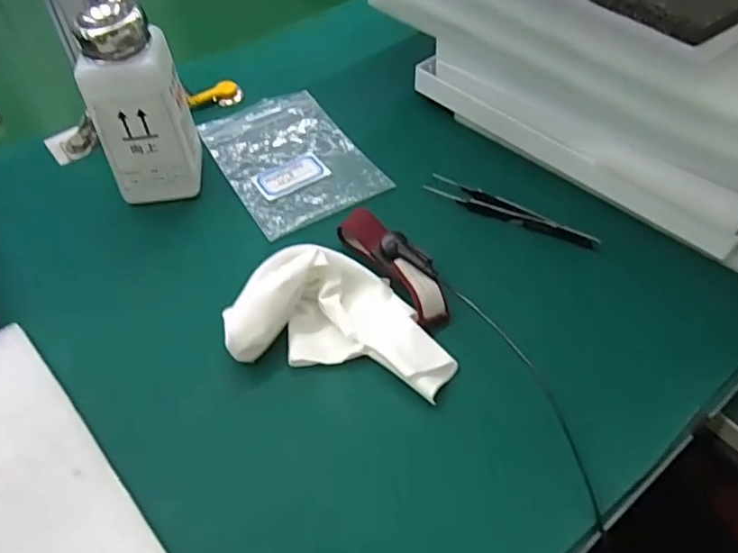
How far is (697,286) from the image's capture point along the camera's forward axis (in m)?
0.36

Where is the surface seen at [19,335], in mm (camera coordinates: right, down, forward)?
(-200, 34, 334)

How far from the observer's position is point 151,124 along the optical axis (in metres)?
0.36

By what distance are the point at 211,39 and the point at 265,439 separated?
797 mm

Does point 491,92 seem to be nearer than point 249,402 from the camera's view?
No

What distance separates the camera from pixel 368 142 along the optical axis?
442mm

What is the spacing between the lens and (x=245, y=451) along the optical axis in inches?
11.56

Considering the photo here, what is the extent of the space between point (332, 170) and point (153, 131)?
12.5 centimetres

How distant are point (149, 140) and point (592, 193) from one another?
28.9 centimetres

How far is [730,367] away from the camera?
0.33 m

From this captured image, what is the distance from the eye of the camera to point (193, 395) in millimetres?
312

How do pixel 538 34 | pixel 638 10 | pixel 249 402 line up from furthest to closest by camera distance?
1. pixel 538 34
2. pixel 249 402
3. pixel 638 10

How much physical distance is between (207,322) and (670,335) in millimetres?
262

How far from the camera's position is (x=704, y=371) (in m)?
0.32

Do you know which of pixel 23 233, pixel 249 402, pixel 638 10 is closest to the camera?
pixel 638 10

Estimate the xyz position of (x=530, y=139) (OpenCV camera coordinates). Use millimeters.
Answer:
(110, -94, 413)

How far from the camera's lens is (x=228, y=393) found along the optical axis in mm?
314

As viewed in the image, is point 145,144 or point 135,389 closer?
point 135,389

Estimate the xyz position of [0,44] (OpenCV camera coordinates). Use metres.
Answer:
(-0.451, -0.284, 0.715)

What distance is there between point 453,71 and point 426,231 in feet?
0.44

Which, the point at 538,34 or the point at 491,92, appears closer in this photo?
the point at 538,34

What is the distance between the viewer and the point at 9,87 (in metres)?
0.73

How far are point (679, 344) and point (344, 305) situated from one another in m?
0.19
